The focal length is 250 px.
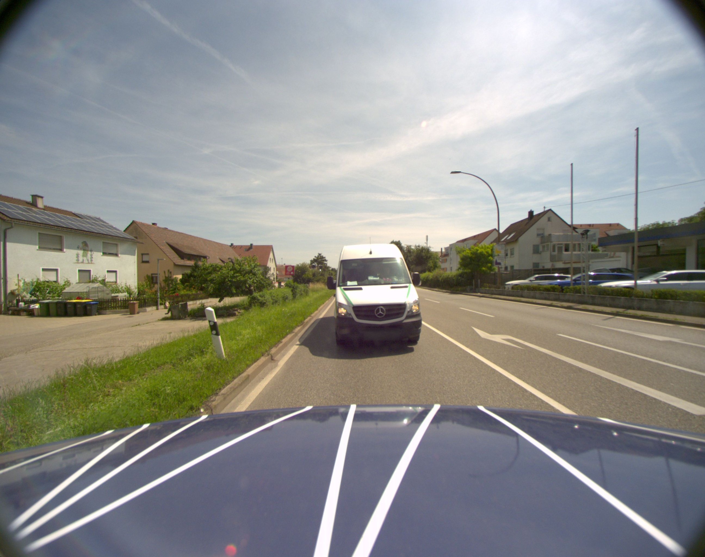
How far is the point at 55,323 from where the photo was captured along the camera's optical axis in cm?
1501

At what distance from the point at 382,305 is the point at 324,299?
43.8 ft

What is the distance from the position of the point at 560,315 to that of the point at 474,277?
15.0 meters

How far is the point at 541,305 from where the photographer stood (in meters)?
12.6

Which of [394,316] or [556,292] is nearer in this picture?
[394,316]

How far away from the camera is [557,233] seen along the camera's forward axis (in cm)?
3822

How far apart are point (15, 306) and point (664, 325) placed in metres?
35.2

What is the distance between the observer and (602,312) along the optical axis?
9.68 metres

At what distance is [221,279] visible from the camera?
14.2 meters

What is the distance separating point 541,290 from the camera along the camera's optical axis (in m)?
14.5

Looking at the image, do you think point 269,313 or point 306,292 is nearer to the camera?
point 269,313

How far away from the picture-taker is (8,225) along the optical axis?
17459 mm

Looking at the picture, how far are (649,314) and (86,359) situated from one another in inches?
730

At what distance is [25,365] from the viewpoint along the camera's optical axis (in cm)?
691

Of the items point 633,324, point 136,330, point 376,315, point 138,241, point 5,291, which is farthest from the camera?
point 138,241

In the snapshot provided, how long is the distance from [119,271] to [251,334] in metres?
28.8

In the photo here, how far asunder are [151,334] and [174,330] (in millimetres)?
826

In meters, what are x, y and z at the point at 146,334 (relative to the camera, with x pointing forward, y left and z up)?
(10.82, 9.06, -2.33)

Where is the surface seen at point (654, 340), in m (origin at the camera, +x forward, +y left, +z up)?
(6.02, -7.32, -1.43)

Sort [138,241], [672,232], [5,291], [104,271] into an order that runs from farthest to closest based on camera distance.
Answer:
[138,241] → [104,271] → [5,291] → [672,232]

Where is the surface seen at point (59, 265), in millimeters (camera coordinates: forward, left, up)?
(20511, 24411, 1279)

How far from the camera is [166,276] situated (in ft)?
110

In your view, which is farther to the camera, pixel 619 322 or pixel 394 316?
pixel 619 322
